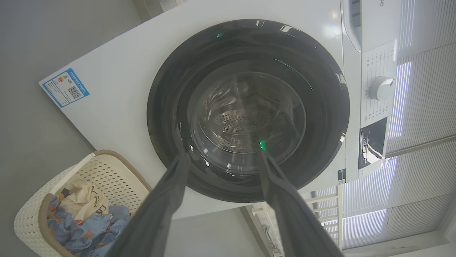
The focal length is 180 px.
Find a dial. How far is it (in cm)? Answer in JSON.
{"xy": [380, 87], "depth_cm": 37.7}
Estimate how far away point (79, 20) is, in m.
0.57
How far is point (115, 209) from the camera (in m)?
0.49
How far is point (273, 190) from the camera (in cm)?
7.5
